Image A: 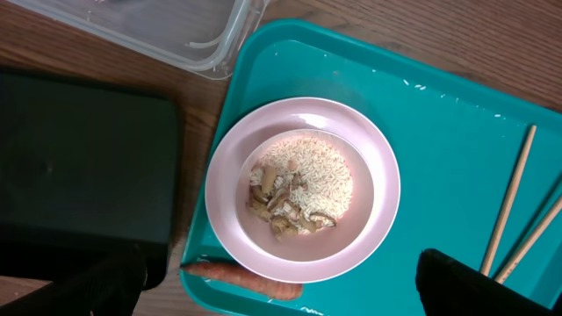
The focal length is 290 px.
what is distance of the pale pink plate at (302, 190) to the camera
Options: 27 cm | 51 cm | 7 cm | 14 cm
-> 27 cm
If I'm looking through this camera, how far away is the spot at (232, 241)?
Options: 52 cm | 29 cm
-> 29 cm
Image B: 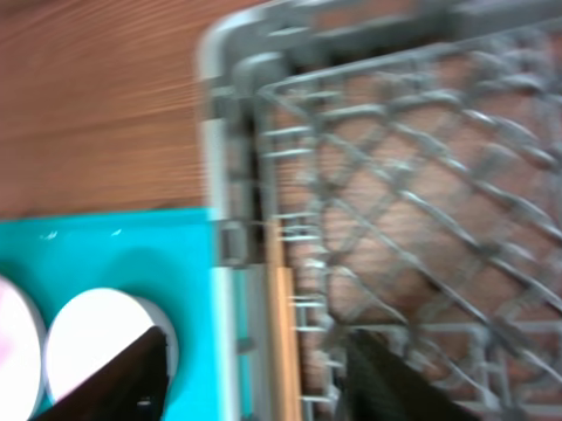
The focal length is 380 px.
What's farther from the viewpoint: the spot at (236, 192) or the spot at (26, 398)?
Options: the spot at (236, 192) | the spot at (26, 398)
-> the spot at (26, 398)
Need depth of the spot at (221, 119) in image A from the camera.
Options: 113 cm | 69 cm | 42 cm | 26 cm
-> 26 cm
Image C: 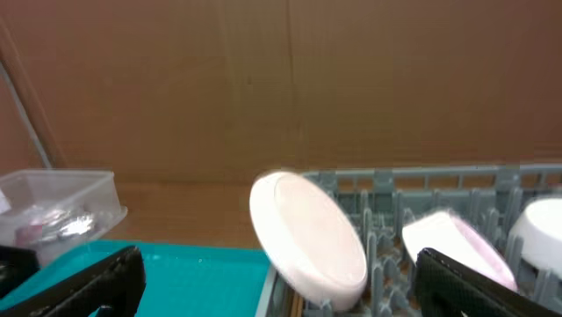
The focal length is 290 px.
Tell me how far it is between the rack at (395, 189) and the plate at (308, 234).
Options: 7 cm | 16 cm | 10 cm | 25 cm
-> 25 cm
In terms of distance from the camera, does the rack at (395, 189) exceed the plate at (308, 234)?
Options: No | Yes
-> Yes
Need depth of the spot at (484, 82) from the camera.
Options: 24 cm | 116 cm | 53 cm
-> 53 cm
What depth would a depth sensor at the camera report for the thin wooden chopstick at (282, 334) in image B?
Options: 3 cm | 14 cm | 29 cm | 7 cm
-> 29 cm
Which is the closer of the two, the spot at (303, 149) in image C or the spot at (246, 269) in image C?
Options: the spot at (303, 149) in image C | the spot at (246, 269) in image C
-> the spot at (246, 269) in image C
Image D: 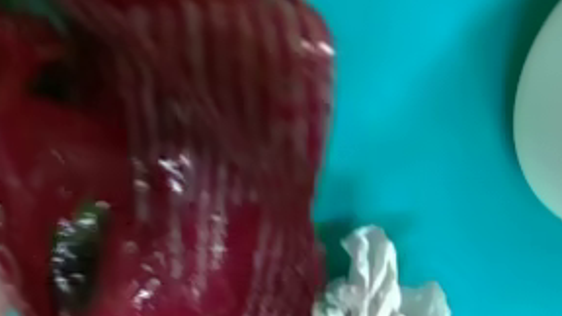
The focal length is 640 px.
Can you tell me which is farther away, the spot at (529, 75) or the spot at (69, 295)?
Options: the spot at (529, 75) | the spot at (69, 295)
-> the spot at (529, 75)
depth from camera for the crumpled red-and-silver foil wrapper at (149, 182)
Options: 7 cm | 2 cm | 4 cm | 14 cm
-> 7 cm
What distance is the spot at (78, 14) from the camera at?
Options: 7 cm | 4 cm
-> 7 cm
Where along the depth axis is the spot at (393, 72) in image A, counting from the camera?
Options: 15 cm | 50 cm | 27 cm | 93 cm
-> 27 cm
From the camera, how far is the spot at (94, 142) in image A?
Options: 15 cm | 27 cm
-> 27 cm
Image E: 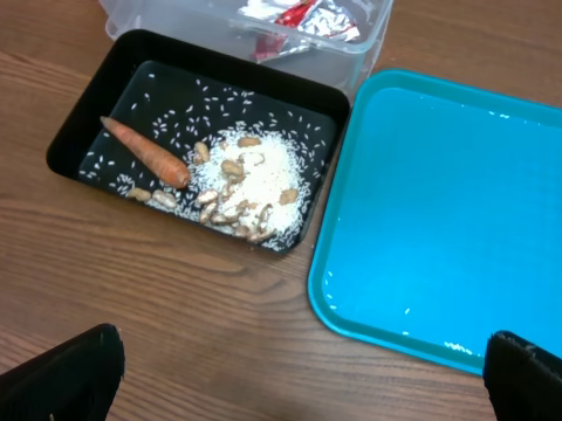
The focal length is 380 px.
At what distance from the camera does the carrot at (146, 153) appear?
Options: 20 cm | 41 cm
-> 41 cm
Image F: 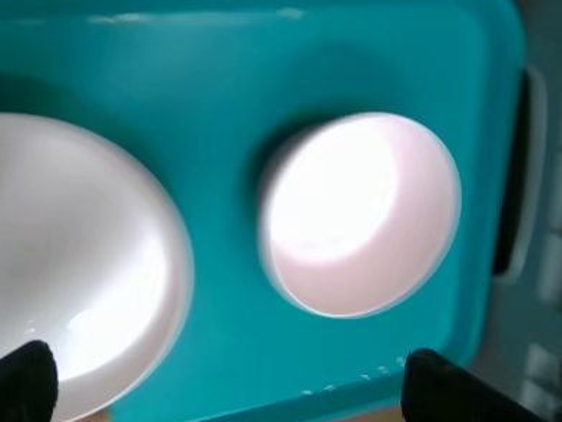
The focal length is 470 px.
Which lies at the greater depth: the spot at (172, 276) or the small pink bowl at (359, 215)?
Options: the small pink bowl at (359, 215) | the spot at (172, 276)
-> the small pink bowl at (359, 215)
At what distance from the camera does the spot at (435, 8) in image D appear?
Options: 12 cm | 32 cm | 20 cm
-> 12 cm
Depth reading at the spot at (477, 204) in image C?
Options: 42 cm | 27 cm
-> 42 cm
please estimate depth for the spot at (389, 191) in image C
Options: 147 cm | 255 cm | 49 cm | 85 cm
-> 49 cm
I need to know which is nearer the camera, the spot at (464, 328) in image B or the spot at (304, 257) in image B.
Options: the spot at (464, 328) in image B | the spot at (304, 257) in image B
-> the spot at (464, 328) in image B
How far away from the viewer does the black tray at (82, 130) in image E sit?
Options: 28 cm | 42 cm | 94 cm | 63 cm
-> 42 cm
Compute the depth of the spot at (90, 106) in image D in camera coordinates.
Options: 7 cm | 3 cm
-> 7 cm
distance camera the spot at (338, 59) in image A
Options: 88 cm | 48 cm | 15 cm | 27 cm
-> 27 cm
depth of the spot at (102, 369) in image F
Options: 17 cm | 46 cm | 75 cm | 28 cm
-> 28 cm
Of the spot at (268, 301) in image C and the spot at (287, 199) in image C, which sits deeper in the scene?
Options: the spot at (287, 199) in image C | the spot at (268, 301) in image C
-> the spot at (287, 199) in image C
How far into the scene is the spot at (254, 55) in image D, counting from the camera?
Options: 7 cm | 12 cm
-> 7 cm
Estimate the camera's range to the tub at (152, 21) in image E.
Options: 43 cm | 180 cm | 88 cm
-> 43 cm
